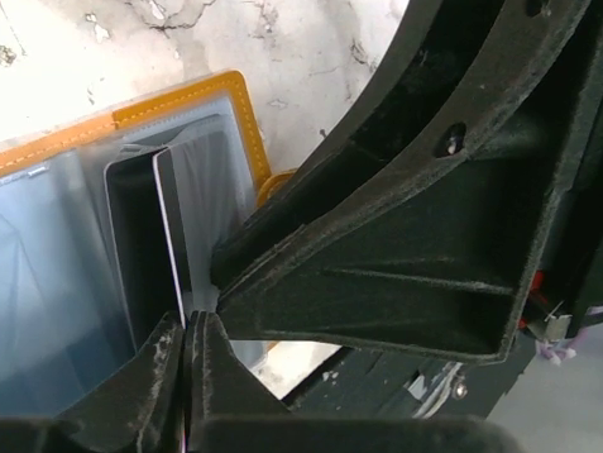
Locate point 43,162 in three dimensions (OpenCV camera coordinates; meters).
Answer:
(-0.069, -0.017, 0.139)

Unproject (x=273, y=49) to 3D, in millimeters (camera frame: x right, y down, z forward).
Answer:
(-11, -68, 216)

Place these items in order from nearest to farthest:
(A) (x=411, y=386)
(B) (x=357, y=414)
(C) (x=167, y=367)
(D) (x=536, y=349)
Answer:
(C) (x=167, y=367) < (B) (x=357, y=414) < (A) (x=411, y=386) < (D) (x=536, y=349)

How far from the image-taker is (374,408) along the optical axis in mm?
279

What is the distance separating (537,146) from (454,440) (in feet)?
0.379

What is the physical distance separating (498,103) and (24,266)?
4.72 inches

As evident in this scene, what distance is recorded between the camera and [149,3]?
170 millimetres

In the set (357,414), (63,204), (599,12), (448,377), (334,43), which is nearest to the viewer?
(599,12)

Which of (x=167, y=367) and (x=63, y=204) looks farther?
(x=63, y=204)

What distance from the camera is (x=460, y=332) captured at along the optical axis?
166 mm

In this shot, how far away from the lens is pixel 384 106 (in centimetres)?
16.6

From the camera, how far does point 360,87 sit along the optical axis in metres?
0.263

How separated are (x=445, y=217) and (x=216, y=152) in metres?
0.077

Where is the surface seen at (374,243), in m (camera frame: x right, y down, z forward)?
(0.019, 0.005, 0.153)

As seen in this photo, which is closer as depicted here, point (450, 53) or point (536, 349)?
point (450, 53)

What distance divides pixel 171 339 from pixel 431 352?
82mm

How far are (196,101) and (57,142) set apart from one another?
0.169ft

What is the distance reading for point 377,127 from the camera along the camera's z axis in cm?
16.8

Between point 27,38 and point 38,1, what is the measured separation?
0.036ft

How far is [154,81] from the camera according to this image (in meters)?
0.172

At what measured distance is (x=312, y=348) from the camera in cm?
23.9

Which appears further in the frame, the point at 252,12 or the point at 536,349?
the point at 536,349

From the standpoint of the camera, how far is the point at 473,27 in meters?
0.162
